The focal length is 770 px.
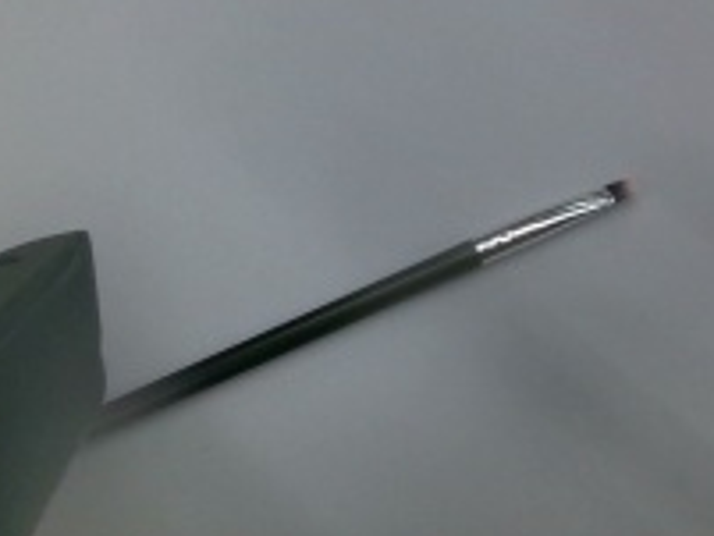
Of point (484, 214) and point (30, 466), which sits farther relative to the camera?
point (484, 214)

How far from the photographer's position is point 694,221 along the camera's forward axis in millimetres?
159

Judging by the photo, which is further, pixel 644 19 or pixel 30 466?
pixel 644 19

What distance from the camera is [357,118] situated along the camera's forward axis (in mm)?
169

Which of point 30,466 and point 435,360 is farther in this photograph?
point 435,360

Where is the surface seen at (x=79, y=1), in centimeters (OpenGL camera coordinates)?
(-6.6, 6.4, -18.0)

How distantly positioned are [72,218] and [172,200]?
0.074ft

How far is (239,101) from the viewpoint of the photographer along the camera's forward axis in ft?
0.564

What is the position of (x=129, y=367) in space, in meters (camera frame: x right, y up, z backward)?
(-0.048, -0.021, -0.164)

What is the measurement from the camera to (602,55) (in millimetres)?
166

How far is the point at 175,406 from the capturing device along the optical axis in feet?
0.530

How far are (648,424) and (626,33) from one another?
8.4 centimetres

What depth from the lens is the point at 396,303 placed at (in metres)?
0.161

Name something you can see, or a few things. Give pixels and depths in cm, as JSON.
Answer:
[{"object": "brush", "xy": [413, 271], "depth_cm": 16.0}]

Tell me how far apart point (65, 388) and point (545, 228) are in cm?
10.3

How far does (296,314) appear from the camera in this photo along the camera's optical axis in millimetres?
163

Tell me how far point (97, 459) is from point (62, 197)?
0.057 metres

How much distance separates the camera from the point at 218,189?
0.169 m
